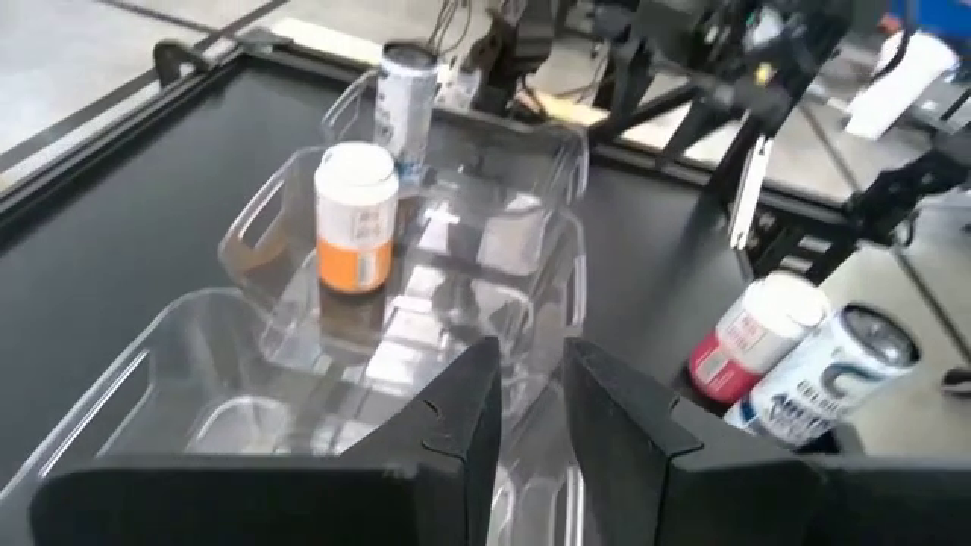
[request] Tell me if the orange can near 355,176 is wider than 3 in. Write 1 for yes and 0 for no.
[reply] 0
[request] Give the depth of the pink-sided can near 780,308 relative to the camera. (Unit: inches) Tell me briefly.
[reply] About 15.2 in.
[request] length the pink-sided can near 780,308 please
(Unit: inches) Tell me briefly.
[reply] I make the pink-sided can near 780,308 about 5.3 in.
[request] How long is the orange can near 355,176, measured along its longest visible side? (Unit: inches) Tell me briefly.
[reply] 5.2 in or so.
